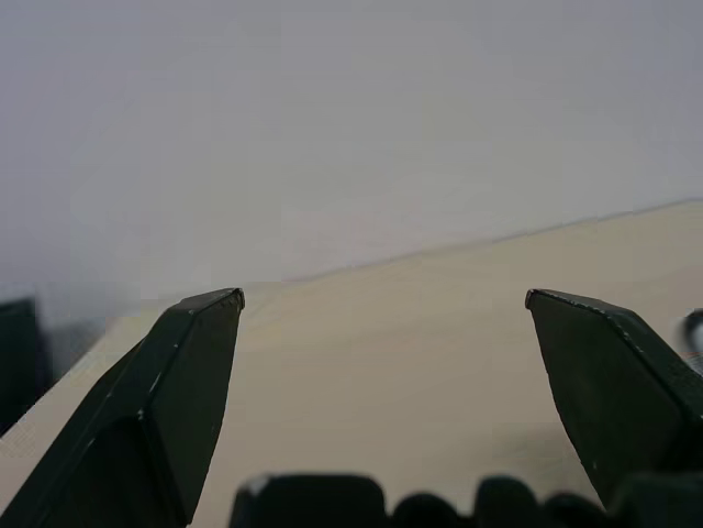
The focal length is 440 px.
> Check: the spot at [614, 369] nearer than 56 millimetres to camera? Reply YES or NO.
NO
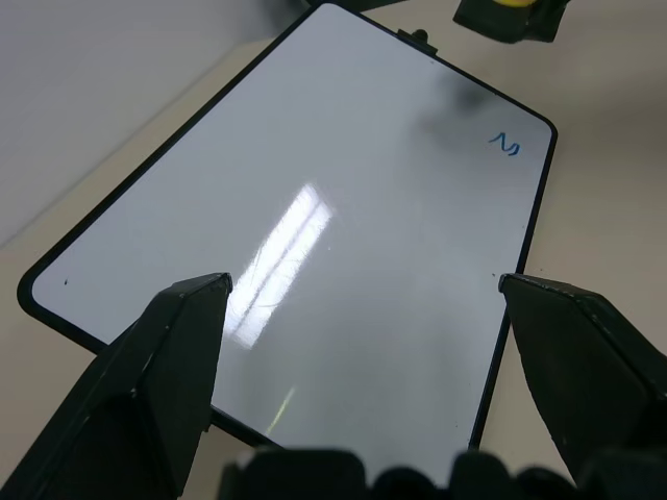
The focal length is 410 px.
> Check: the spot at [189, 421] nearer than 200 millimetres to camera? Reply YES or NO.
YES
